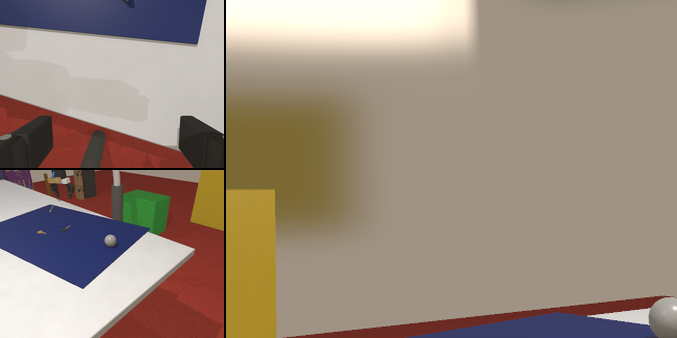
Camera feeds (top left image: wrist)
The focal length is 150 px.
* **distance from camera to pixel (x=99, y=105):** 135 mm
* **less depth (pixel (x=86, y=133) vs pixel (x=122, y=15)):** Pixel (x=122, y=15)
* **Distance (pixel (x=122, y=15), pixel (x=86, y=133)):** 917 mm
* **pixel (x=31, y=87) depth:** 136 mm
* **distance camera to pixel (x=129, y=32):** 120 mm
* **distance from camera to pixel (x=192, y=53):** 122 mm
* **distance camera to pixel (x=49, y=38):** 127 mm
* **d(pixel (x=192, y=53), pixel (x=49, y=38)):** 120 mm
